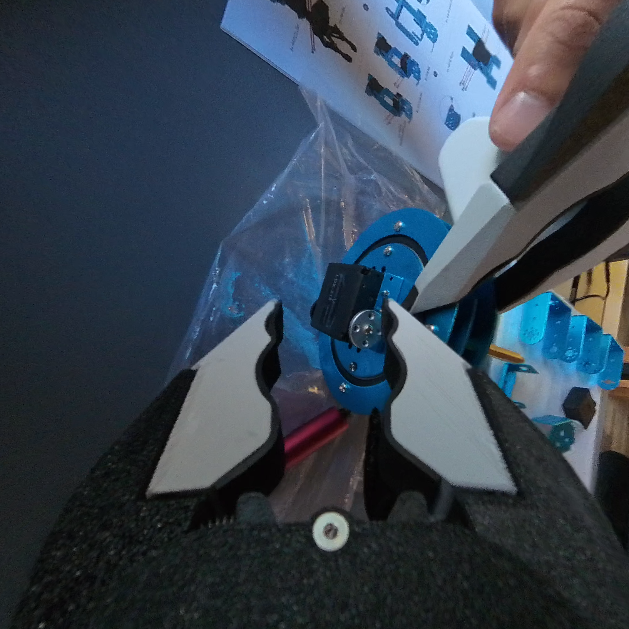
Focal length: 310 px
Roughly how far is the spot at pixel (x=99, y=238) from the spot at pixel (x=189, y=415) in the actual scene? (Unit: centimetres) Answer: 14.4 cm
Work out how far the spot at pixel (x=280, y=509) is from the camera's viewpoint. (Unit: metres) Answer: 0.208 m
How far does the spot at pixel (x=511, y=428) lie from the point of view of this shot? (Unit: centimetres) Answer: 6.9 cm
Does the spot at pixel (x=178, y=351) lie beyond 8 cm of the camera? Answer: Yes
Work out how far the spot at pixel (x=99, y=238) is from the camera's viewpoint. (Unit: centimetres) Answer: 17.6 cm
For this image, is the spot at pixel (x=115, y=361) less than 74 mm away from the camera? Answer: No
